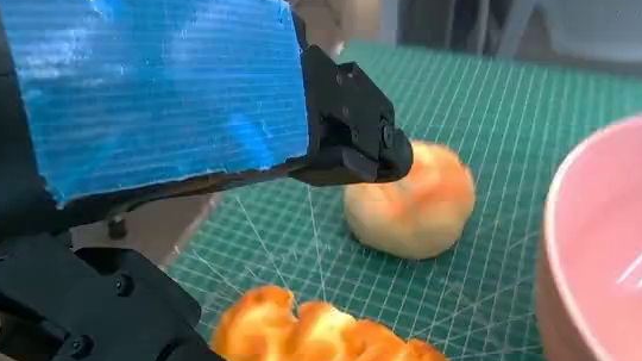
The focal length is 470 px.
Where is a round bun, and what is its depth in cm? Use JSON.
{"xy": [413, 198], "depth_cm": 26.4}
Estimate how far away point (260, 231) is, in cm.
31.1
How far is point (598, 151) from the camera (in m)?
0.219
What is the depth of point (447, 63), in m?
0.439
